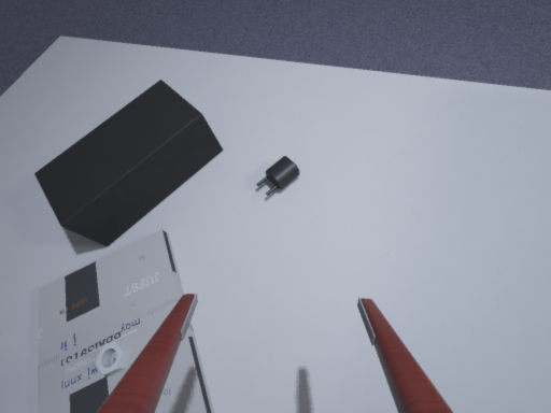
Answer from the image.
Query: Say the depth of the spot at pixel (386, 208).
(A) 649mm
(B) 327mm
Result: B
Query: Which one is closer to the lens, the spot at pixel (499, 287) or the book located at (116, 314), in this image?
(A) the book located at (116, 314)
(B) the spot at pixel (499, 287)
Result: B
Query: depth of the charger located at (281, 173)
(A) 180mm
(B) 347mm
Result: B
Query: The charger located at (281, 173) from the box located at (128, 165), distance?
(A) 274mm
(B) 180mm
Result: B
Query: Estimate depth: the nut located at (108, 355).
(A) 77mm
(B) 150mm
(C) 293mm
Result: C
